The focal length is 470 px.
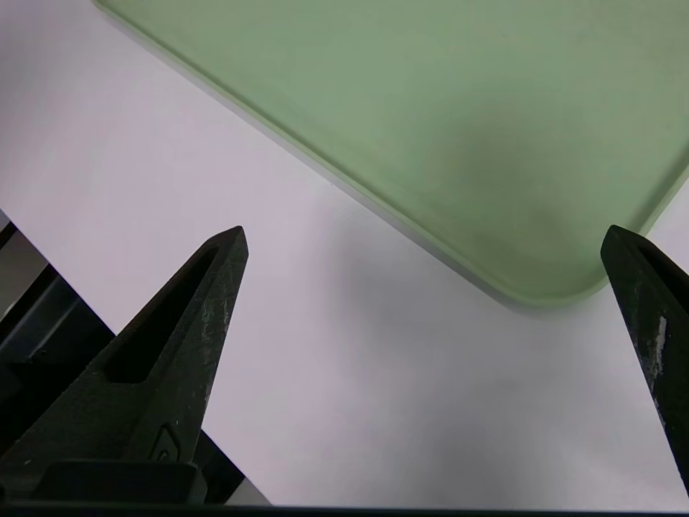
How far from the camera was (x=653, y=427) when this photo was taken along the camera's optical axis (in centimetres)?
18.0

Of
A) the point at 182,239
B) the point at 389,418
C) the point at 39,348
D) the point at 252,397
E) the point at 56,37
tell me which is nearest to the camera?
the point at 389,418

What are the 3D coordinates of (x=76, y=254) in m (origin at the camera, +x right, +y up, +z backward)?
(-0.160, 0.002, -0.291)

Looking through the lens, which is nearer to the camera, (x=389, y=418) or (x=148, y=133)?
(x=389, y=418)

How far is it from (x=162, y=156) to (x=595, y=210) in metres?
0.242

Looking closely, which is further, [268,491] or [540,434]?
[268,491]

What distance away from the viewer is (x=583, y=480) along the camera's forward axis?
0.183 meters

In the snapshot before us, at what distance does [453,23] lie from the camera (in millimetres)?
247

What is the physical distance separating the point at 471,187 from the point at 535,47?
0.081 m

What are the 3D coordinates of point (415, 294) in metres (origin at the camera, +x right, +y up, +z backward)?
(0.034, -0.017, -0.222)

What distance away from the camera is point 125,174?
0.294 meters

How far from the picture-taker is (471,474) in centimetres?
19.7

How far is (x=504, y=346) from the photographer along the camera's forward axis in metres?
0.205

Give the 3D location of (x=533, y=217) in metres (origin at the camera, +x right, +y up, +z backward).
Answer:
(0.089, 0.019, -0.211)

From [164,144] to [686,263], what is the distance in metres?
0.284

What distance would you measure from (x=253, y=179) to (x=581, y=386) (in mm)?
196

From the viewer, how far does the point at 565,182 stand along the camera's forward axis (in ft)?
0.690

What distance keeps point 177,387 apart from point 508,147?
0.637 feet

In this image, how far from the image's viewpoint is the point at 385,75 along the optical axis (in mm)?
252

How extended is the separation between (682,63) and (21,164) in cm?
38.9

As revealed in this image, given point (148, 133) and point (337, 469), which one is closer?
point (337, 469)

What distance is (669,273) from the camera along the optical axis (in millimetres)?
90

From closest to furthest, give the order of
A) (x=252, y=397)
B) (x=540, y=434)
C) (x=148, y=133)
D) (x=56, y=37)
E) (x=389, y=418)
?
(x=540, y=434) → (x=389, y=418) → (x=252, y=397) → (x=148, y=133) → (x=56, y=37)
